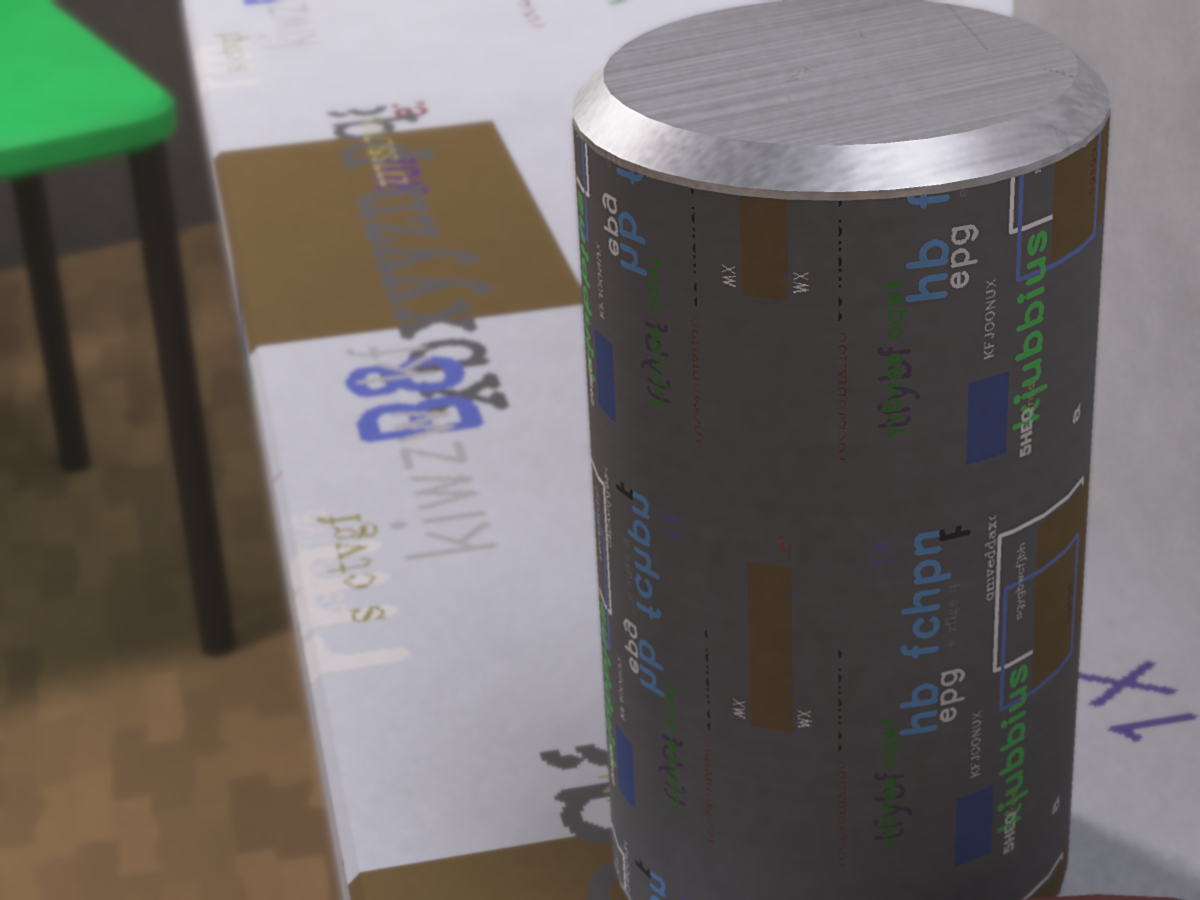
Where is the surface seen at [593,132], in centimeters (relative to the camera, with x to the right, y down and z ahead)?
(-0.1, -3.8, 27.5)

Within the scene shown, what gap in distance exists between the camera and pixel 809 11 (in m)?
0.303

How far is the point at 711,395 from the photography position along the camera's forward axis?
0.272 meters

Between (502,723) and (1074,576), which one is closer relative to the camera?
(1074,576)

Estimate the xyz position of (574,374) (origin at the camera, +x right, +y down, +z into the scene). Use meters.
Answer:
(-0.005, -0.016, 0.492)

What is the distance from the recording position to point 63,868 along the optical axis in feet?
5.275

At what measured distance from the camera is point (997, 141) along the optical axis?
260 mm

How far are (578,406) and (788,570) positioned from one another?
203 millimetres

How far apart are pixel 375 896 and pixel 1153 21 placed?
186mm

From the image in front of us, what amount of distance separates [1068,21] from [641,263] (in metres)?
0.161

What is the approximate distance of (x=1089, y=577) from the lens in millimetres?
407

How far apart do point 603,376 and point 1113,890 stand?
11.1 cm

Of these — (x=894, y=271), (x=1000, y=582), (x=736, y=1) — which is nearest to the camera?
(x=894, y=271)

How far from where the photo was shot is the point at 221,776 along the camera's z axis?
1.698 meters

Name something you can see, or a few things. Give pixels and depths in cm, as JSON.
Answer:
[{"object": "can", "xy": [841, 445], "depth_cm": 27.0}]

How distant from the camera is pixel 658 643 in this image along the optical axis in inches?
11.65

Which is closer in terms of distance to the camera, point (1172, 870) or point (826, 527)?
point (826, 527)

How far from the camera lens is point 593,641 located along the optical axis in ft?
1.301
